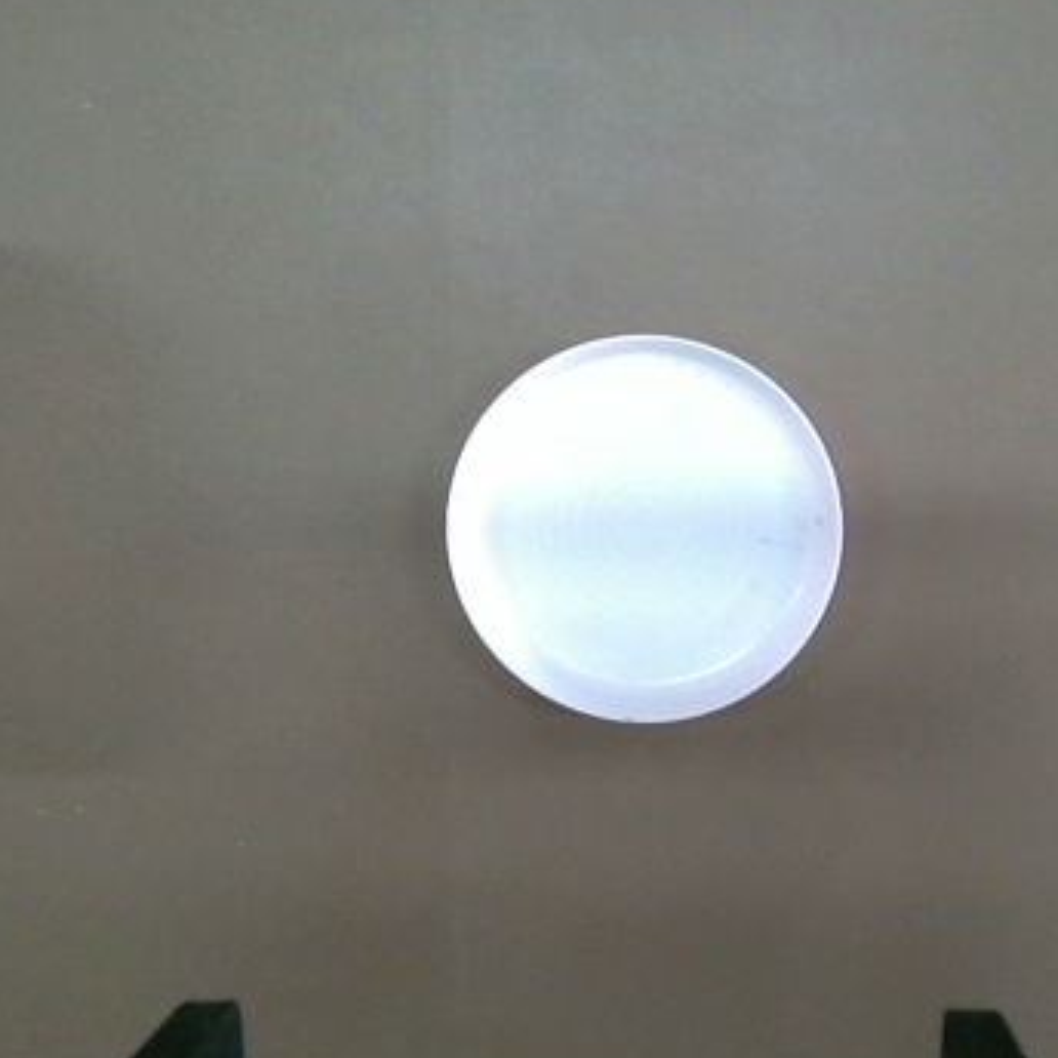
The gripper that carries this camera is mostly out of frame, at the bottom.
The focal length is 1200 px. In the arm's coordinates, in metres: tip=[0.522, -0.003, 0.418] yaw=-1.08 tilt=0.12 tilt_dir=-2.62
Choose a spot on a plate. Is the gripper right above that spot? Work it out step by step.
Plate: pixel (647, 493)
Going straight down, the gripper lands at: (650, 528)
Gap right in the image ≈ 0.000 m
Gap up in the image ≈ 0.017 m
Image right, in the arm's axes = (cos(yaw), sin(yaw)) = (cos(-1.08), sin(-1.08)) = (0.471, -0.882)
Image up, in the arm's axes = (-sin(yaw), cos(yaw)) = (0.882, 0.471)
Move = gap right × image right + gap up × image up = 0.000 × (0.471, -0.882) + 0.017 × (0.882, 0.471) = (0.015, 0.008) m
New position = tip + move = (0.522, -0.003) + (0.015, 0.008) = (0.537, 0.005) m
Length of the move = √(0.015² + 0.008²) = 0.017 m
Lined up (within 0.02 m)? 0.017 < 0.02, so yes
